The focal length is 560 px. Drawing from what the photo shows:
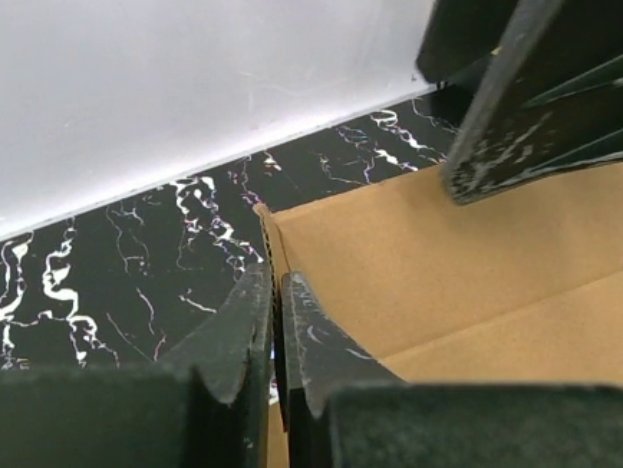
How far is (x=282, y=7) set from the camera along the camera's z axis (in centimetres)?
52.5

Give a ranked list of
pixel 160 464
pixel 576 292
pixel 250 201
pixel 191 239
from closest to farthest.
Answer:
pixel 160 464 < pixel 576 292 < pixel 191 239 < pixel 250 201

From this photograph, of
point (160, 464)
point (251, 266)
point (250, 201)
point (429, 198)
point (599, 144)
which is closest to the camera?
point (160, 464)

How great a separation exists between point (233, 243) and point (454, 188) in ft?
1.00

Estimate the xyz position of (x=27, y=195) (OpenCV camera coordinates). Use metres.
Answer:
(-0.266, -0.036, 0.512)

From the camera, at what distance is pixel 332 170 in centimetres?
52.1

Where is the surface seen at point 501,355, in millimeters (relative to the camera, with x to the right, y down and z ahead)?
(73, 47, 220)

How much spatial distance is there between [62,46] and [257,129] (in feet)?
0.66

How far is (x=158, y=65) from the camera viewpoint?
1.649ft

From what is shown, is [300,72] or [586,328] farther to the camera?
[300,72]

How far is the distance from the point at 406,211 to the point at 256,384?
0.435 feet

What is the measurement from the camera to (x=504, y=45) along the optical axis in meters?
0.14

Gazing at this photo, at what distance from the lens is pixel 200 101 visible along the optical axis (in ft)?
1.77

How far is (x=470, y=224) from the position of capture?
0.21 m

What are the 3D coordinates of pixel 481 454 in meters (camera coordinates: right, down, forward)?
(0.010, 0.012, 0.032)

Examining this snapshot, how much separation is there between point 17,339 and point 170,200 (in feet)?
0.58

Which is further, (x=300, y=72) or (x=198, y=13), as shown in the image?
(x=300, y=72)

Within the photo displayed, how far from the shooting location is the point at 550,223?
0.718 ft

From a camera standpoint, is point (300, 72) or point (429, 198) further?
point (300, 72)

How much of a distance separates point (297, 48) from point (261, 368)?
0.51m

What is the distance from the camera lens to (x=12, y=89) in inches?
18.08

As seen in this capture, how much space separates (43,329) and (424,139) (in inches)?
14.69

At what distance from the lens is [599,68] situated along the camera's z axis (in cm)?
13.9
